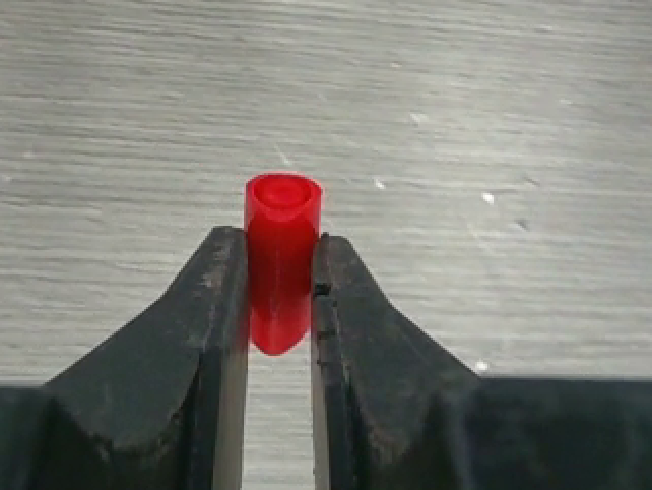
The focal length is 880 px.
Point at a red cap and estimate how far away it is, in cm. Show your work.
Position in the image: (285, 196)
Edges: (270, 354), (285, 174)
Span in pixels = sqrt((285 - 270)^2 + (354 - 174)^2) = 181 px
Actual span: about 3.0 cm
Distance from the camera = focal length * actual span / span in pixels = 880 * 3.0 / 181 = 14.6 cm
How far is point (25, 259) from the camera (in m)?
0.254
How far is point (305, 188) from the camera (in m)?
0.139
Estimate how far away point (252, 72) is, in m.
0.251
